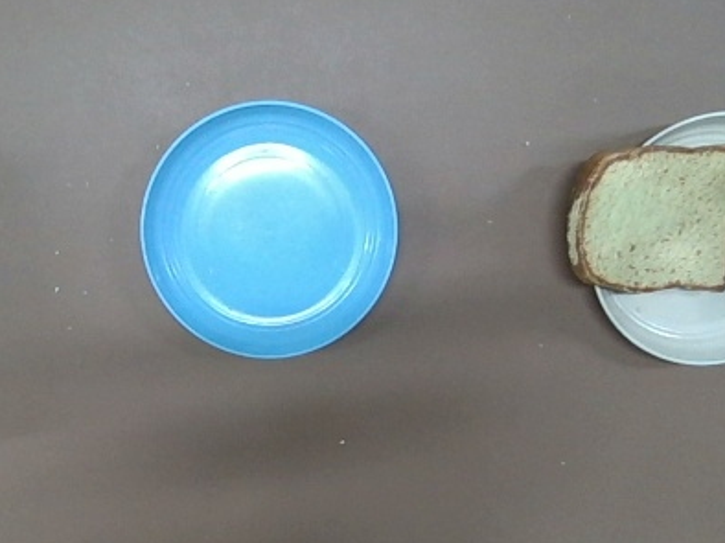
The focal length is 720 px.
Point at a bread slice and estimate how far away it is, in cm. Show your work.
Pixel: (652, 214)
Edges: (657, 147), (660, 287)
Span in the image = √((660 - 657)² + (287 - 147)²) = 140 px
Physical span ≈ 10.8 cm
Depth = focal length · physical span / span in the image = 720 · 10.8 / 140 = 55.5 cm
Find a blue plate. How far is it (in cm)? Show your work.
Pixel: (267, 205)
Edges: (269, 102), (269, 358)
Span in the image = 358 - 102 = 256 px
Physical span ≈ 19.9 cm
Depth = focal length · physical span / span in the image = 720 · 19.9 / 256 = 56.0 cm
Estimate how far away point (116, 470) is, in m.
0.617
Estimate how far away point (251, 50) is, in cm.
55.0
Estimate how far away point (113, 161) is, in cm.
56.6
